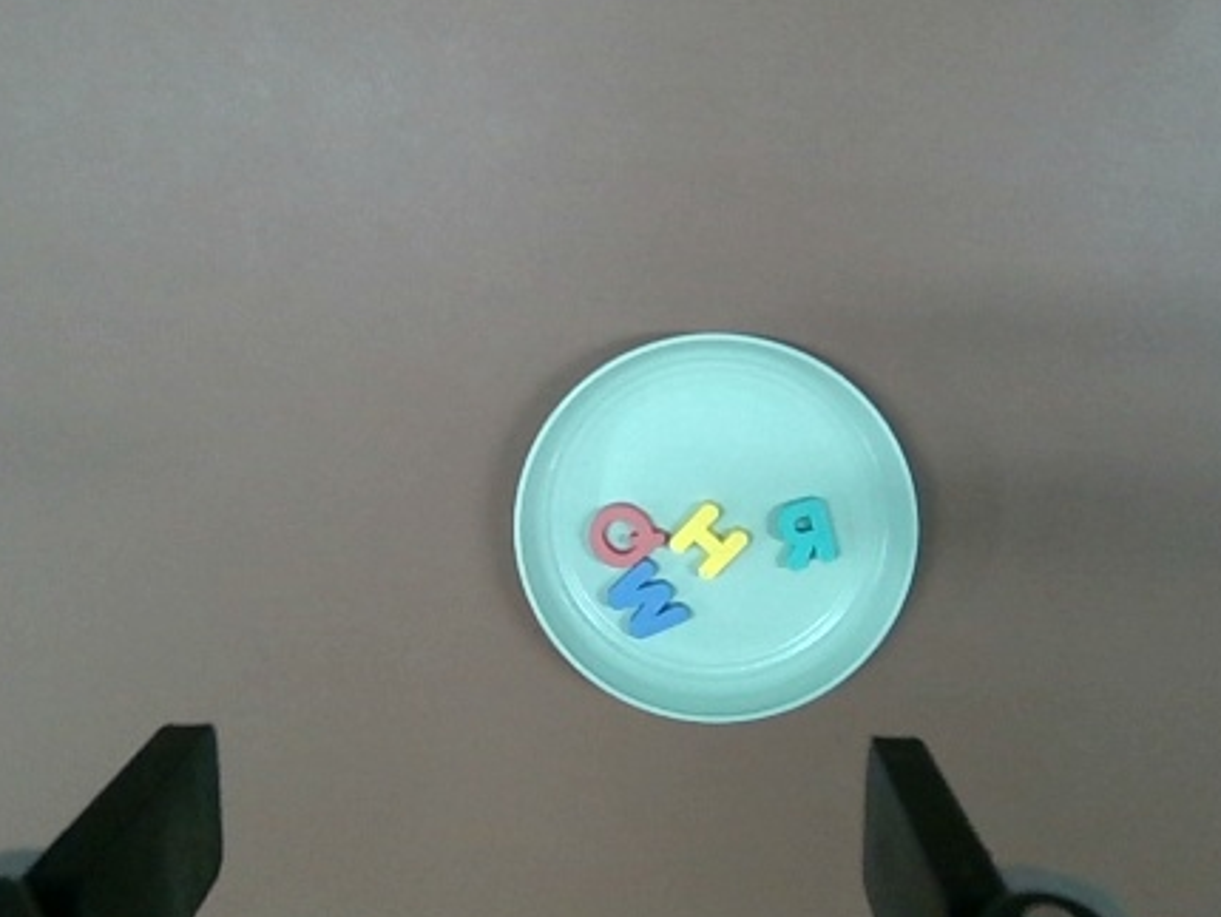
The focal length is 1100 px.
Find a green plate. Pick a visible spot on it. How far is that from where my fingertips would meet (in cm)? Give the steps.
Where the fingertips would meet: pixel (544, 791), depth ~ 16.4 cm
Green plate: pixel (734, 421), depth ~ 55.8 cm
Ahead = object depth - fingertip depth = 55.8 - 16.4 = 39.4 cm
Right of the fingertips ~ 7.1 cm
Down from the fingertips ~ -3.9 cm
Straight-line distance = sqrt(ahead**2 + right**2 + down**2) = sqrt(39.4**2 + 7.1**2 + (-3.9)**2) = 40.2 cm
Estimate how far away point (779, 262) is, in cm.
55.1
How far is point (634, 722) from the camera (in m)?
0.59
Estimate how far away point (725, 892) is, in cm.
60.2
